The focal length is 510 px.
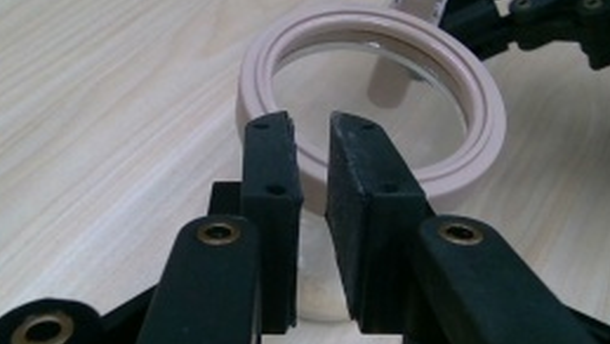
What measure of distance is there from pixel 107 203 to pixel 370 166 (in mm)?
165

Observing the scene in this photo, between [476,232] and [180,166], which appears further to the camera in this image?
[180,166]

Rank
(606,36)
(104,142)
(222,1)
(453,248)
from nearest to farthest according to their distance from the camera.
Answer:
1. (453,248)
2. (606,36)
3. (104,142)
4. (222,1)

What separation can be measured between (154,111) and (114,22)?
0.074 m

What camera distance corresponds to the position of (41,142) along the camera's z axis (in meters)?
0.233

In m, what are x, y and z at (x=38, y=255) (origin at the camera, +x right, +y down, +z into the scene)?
(-0.108, 0.034, 0.201)

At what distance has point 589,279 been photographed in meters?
0.239

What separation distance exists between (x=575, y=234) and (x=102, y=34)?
10.60 inches

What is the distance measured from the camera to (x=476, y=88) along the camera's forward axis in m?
0.159

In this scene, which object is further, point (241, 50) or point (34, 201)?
point (241, 50)

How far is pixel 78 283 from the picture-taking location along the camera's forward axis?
19.7 centimetres

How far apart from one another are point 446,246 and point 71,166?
0.659ft

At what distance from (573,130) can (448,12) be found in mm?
137

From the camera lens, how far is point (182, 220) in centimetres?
22.1

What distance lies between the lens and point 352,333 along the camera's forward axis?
8.06 inches

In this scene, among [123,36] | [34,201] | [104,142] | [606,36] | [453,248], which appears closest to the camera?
[453,248]

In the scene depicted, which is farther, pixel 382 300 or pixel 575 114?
pixel 575 114

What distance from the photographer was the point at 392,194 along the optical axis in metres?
0.080

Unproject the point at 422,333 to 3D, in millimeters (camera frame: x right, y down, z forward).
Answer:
(17, 24, 78)

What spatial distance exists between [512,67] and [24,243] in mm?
287

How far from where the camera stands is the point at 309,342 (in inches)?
7.86

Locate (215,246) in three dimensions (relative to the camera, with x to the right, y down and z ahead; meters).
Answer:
(-0.012, 0.010, 0.070)

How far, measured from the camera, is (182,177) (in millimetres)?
234
